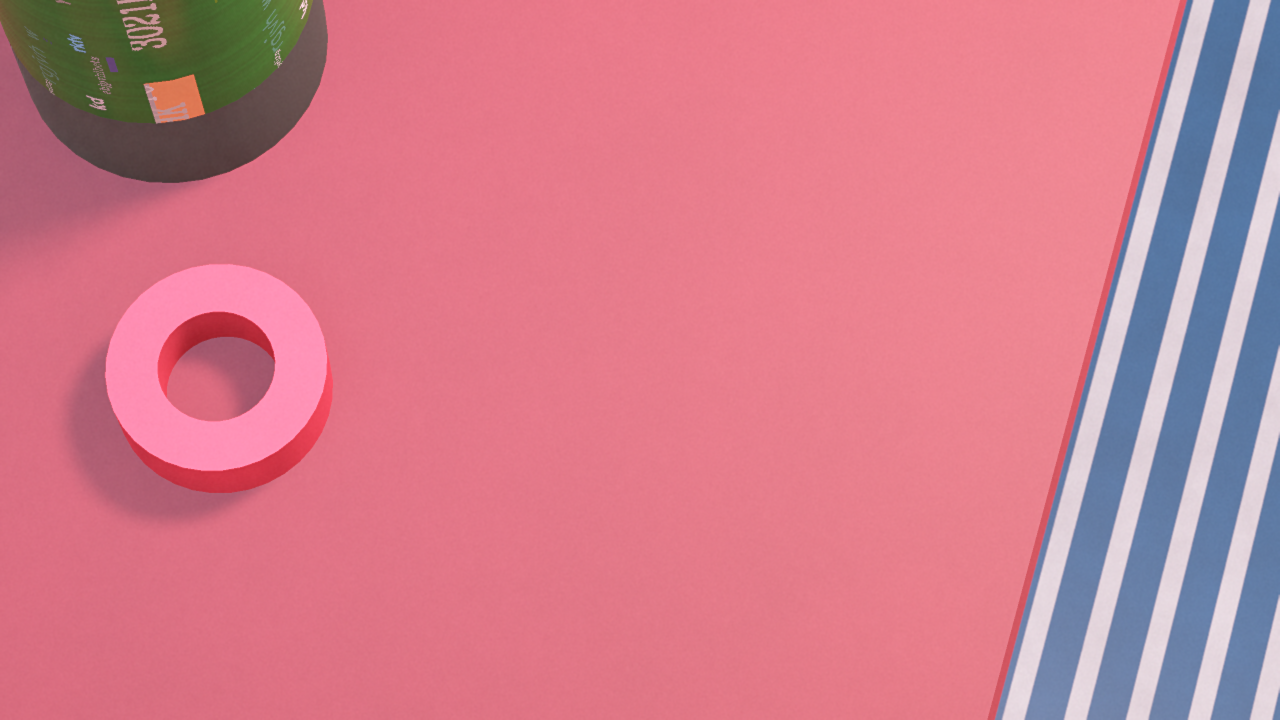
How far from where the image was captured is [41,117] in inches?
35.98

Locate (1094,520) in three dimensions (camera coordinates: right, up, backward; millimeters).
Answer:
(266, -94, -1871)

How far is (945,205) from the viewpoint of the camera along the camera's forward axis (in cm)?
90.7

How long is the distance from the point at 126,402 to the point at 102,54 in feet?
0.316

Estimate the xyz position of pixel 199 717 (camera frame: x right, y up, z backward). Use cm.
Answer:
(-11.7, -9.5, -85.3)

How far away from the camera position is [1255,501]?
187.5 centimetres

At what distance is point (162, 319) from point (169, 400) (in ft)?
0.083

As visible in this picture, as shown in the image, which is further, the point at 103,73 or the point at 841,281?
the point at 841,281

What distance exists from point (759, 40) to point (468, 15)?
85 mm

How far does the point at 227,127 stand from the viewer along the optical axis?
885 millimetres

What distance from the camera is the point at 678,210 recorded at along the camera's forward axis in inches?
35.66

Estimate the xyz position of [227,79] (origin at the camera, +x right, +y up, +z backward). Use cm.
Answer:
(-11.1, 7.5, -86.0)

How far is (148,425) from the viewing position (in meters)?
0.862

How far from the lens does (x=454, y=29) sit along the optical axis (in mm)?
926

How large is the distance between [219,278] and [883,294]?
0.605 feet

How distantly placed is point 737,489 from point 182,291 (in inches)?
6.35

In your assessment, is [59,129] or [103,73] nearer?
[103,73]

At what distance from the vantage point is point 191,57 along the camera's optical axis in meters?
0.840

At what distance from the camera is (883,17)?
0.928 m

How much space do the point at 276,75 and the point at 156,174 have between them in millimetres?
50
